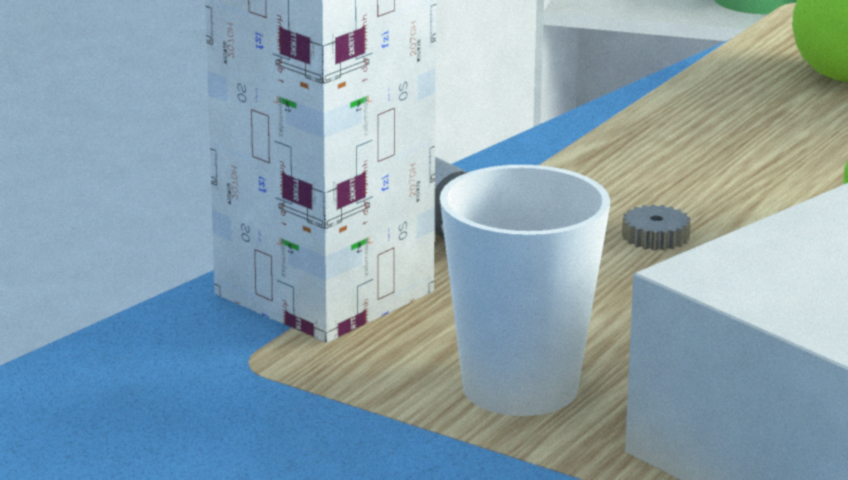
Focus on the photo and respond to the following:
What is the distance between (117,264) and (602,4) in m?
0.88

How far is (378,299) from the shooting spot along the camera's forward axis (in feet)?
3.68

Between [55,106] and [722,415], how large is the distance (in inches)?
110.81

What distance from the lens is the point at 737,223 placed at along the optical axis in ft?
4.00

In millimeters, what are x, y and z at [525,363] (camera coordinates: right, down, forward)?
(41, 50, 1032)

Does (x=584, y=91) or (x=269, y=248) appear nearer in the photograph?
(x=269, y=248)

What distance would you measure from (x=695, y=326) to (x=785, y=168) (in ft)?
1.08

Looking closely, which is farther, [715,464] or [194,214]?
[194,214]

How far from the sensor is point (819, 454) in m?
0.94

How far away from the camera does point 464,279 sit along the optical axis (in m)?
1.02

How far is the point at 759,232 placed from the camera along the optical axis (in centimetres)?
101.8

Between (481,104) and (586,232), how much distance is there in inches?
60.68

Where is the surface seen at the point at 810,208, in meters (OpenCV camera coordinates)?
(0.158, -0.013, 1.040)

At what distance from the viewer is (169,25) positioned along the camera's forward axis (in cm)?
400.5

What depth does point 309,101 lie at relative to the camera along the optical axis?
1060mm

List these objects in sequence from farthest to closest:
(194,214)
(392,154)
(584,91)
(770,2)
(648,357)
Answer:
(194,214) → (584,91) → (770,2) → (392,154) → (648,357)

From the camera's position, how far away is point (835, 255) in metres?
1.00
